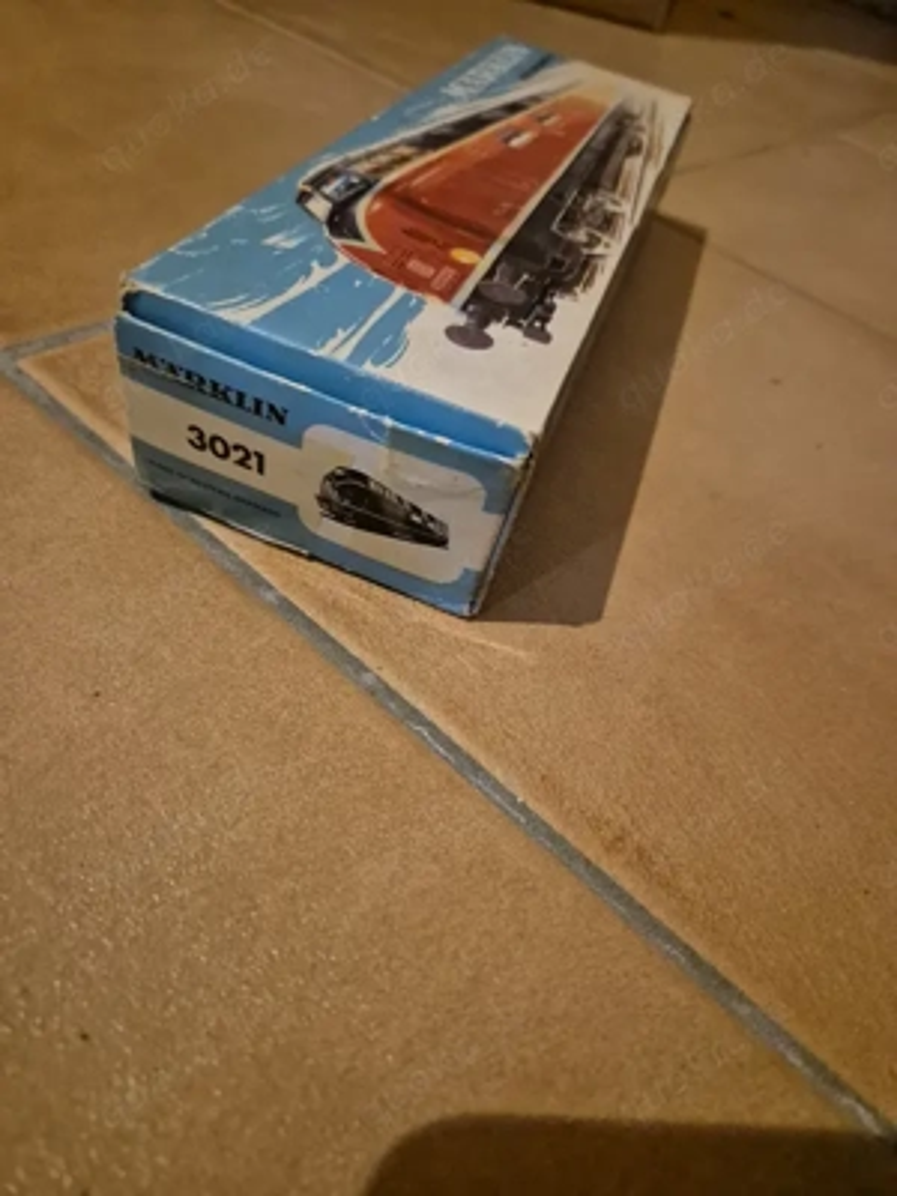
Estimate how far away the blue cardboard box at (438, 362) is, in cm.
23.5
